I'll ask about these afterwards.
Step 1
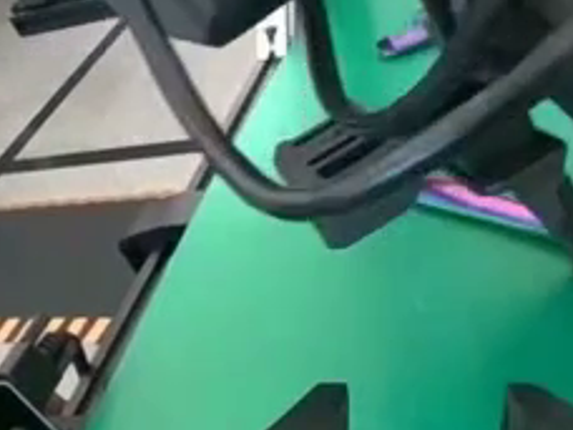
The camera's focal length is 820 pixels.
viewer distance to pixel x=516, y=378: 0.26 m
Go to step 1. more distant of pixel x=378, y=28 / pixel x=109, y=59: pixel x=109, y=59
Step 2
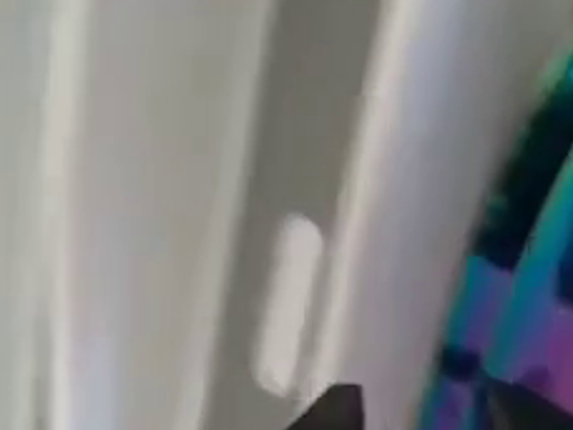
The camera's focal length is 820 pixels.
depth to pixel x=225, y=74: 0.18 m
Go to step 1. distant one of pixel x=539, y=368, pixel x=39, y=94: pixel x=39, y=94
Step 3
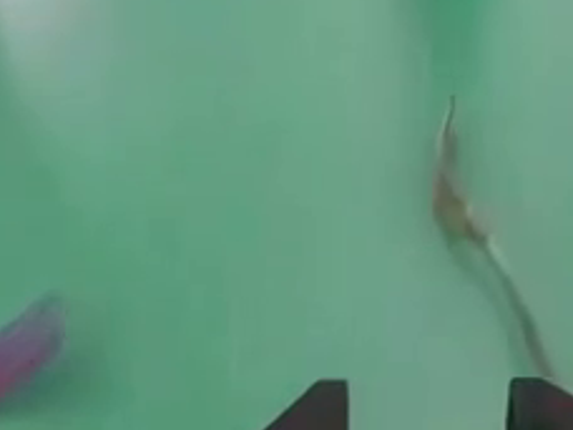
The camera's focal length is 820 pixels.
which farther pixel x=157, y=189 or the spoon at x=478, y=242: pixel x=157, y=189
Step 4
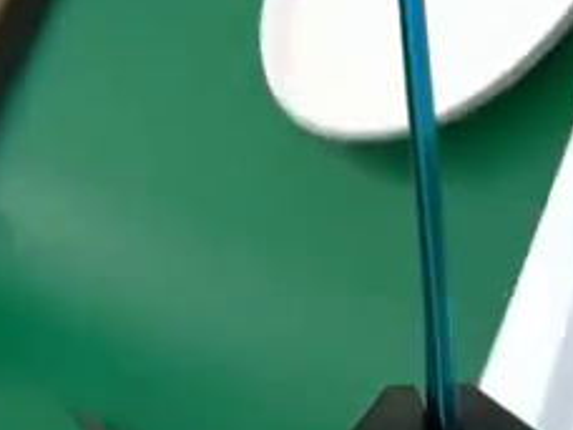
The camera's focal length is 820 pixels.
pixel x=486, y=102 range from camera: 0.35 m
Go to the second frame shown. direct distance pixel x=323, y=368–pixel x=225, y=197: 0.04 m
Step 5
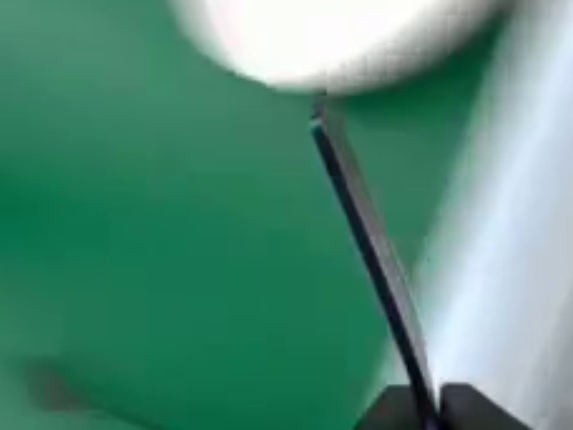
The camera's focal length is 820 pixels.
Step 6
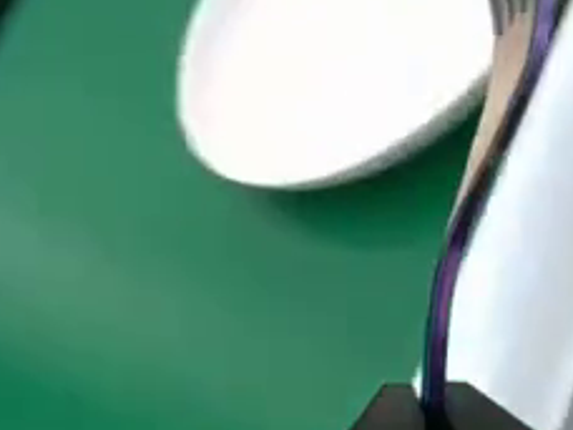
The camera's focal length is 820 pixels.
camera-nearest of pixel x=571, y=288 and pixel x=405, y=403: pixel x=405, y=403
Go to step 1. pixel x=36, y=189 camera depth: 2.41 m
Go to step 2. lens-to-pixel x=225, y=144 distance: 0.18 m
